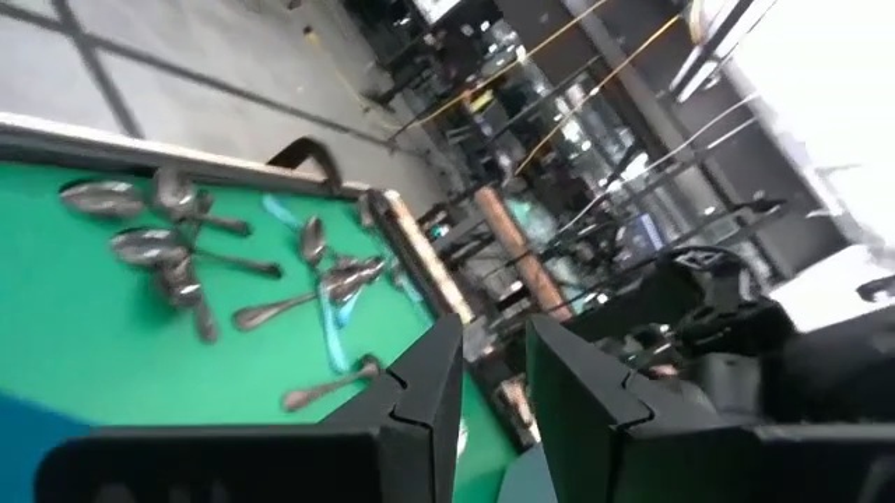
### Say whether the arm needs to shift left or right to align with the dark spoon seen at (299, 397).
Left.

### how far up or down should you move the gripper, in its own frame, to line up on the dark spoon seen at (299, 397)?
Down by 20.1 cm.

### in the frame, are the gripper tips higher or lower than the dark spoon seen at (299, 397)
Higher.

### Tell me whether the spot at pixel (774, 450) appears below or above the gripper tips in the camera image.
Below.

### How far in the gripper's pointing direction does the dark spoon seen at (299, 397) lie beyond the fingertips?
Around 23.9 cm.

